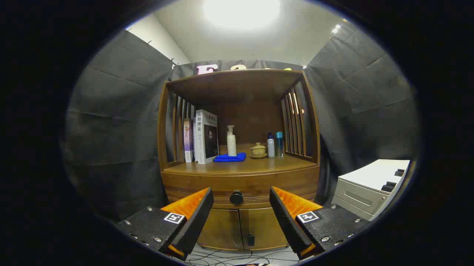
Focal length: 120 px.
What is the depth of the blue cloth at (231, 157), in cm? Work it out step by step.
Actual span: about 14.4 cm
Edges: (214, 159), (245, 156)
Span in the image = sqrt((245 - 214)^2 + (159 - 156)^2) = 31 px
Distance from the camera = focal length * actual span / span in the image = 120 * 14.4 / 31 = 55.7 cm
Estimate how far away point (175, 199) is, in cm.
32.3
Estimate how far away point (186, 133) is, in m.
0.530
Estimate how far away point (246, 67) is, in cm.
133.1
